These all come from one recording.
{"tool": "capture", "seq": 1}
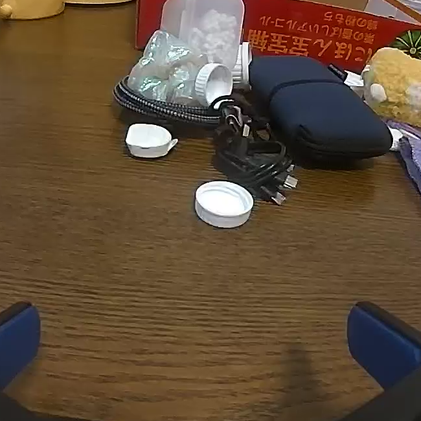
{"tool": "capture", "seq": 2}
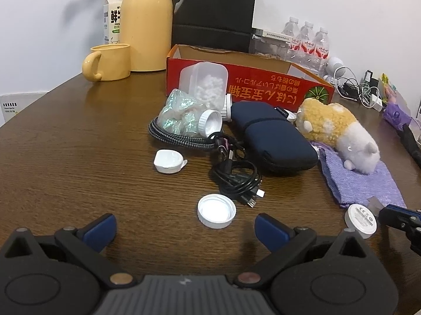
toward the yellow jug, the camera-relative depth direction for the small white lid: farther
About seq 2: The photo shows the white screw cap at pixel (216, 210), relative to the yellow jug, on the right.
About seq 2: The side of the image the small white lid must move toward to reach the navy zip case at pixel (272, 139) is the right.
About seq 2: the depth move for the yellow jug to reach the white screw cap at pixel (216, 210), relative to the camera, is closer
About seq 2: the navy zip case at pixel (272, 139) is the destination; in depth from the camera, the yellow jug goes closer
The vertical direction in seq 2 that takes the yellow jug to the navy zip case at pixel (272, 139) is down.
